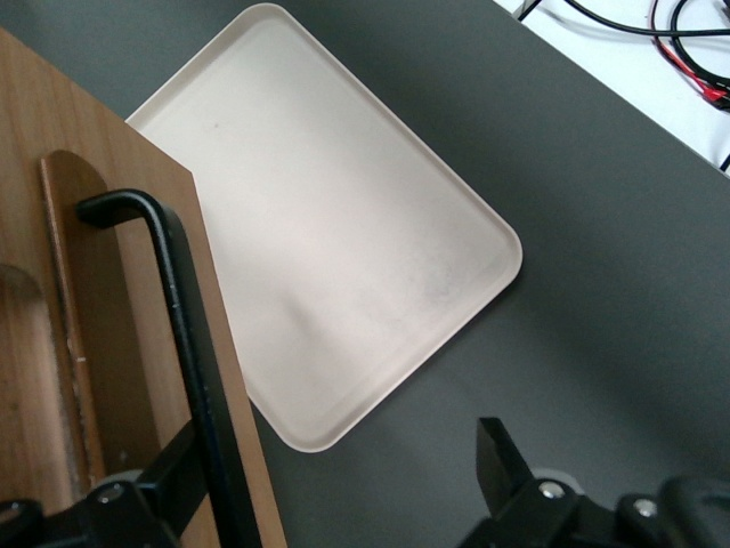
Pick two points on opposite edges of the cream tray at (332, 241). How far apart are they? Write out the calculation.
Actual span: about 37.8 cm
Edges: (166, 82), (423, 363)
Span in pixels = sqrt((423 - 166)^2 + (363 - 82)^2) = 381 px
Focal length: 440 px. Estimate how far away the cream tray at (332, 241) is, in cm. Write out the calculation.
Depth = focal length * actual span / span in pixels = 440 * 37.8 / 381 = 43.7 cm
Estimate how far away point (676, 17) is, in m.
0.38
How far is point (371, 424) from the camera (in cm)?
38.2
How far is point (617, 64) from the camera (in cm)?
39.0
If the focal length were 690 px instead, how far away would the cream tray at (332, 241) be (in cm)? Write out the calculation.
Depth = focal length * actual span / span in pixels = 690 * 37.8 / 381 = 68.5 cm
